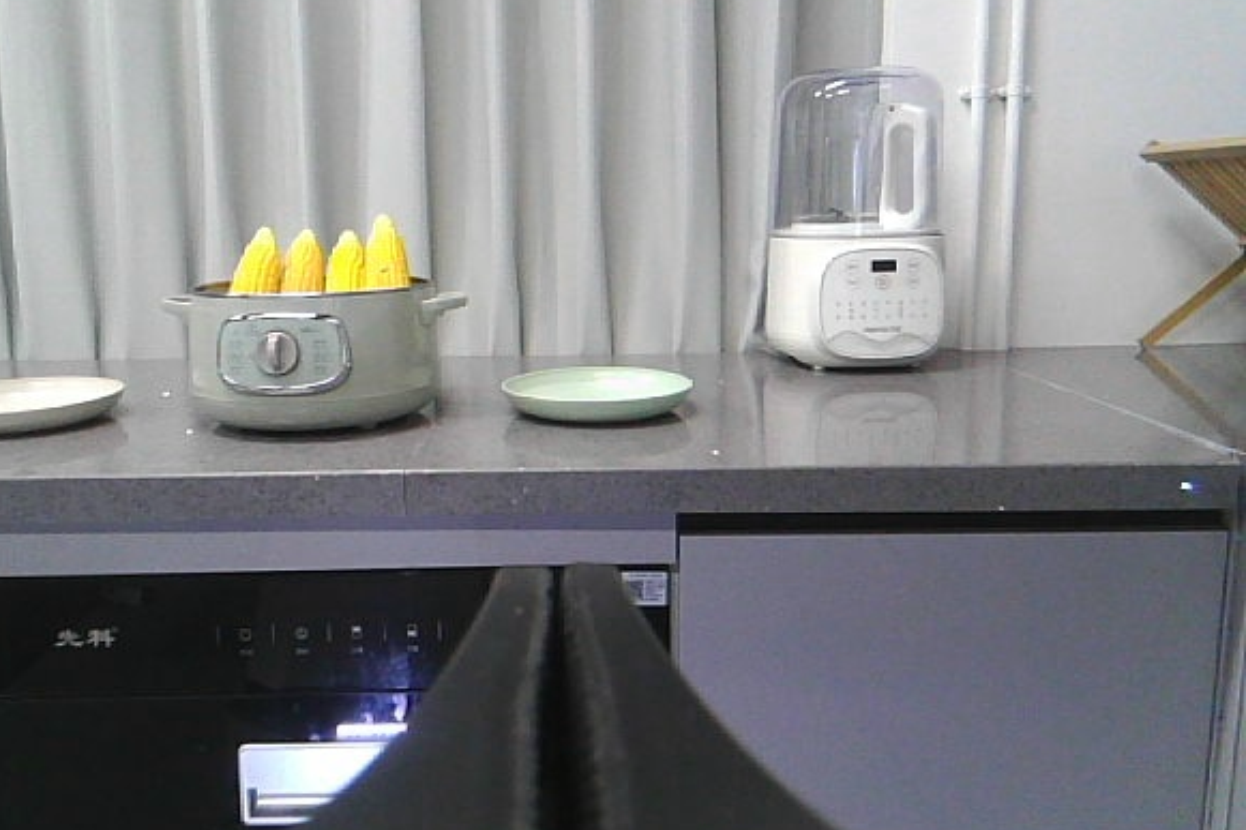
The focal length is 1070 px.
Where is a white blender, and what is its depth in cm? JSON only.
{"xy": [854, 219], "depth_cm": 133.5}
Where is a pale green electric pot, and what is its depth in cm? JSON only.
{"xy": [307, 357], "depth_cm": 95.8}
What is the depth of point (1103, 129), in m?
1.448
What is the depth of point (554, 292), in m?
1.503
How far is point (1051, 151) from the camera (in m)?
1.452
